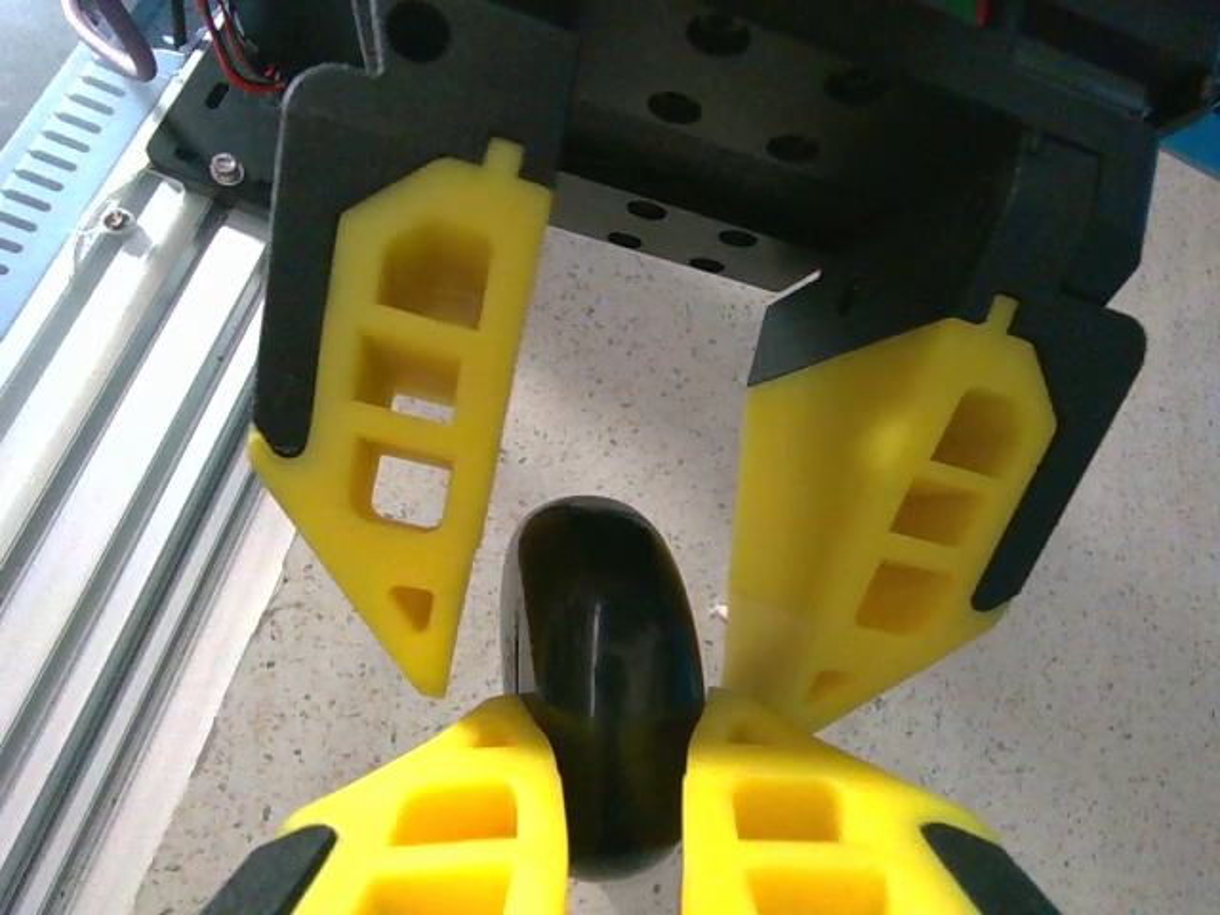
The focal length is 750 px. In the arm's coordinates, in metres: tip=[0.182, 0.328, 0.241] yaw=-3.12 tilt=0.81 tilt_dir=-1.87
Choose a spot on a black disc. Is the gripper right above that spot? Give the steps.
Black disc: at (595, 630)
Going straight down, the gripper lands at: (623, 742)
Offset right in the image ~ -0.008 m
Offset up in the image ~ 0.013 m
Image right, in the arm's axes = (cos(yaw), sin(yaw)) = (cos(-3.12), sin(-3.12)) = (-1.000, -0.022)
Image up, in the arm's axes = (-sin(yaw), cos(yaw)) = (0.022, -1.000)
Move = offset right * image right + offset up * image up = -0.008 * (-1.000, -0.022) + 0.013 * (0.022, -1.000) = (0.008, -0.013) m
Target = tip + move = (0.182, 0.328) + (0.008, -0.013) = (0.190, 0.315) m
Distance to move = sqrt(0.008**2 + (-0.013)**2) = 0.015 m
Lined up (within 0.02 m)? 0.015 < 0.02, so yes
